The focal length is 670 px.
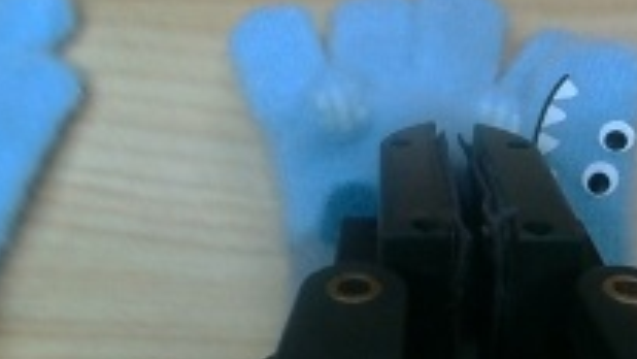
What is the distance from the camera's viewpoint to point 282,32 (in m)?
0.143

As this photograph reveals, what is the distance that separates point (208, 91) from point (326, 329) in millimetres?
106

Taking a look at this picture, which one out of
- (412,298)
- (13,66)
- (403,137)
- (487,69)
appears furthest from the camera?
(13,66)

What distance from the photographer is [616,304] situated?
6.4 centimetres

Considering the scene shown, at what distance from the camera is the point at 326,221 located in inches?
4.37

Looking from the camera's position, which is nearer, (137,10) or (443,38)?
(443,38)

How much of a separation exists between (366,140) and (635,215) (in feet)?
0.190

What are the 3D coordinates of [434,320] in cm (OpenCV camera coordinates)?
(1.3, 1.6, 7.5)

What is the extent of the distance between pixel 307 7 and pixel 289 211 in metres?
0.063

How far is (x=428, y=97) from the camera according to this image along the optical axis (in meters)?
0.114

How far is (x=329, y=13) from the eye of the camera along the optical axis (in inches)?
6.50

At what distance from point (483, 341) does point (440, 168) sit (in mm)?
23

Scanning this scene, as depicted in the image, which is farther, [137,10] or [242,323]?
[137,10]

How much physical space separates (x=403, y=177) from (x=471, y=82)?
0.038 metres

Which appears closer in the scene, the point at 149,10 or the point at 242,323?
the point at 242,323

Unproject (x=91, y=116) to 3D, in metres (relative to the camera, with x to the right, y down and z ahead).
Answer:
(-0.053, -0.015, 0.163)

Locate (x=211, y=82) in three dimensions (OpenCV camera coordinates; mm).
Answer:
(-25, -23, 162)

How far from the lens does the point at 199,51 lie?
16.7 centimetres

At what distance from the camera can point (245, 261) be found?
139 millimetres

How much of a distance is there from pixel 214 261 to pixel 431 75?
0.058 m

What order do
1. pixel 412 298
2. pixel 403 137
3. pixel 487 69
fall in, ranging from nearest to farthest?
pixel 412 298, pixel 403 137, pixel 487 69

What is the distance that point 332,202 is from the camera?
0.108 m

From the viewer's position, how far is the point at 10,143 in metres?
0.154
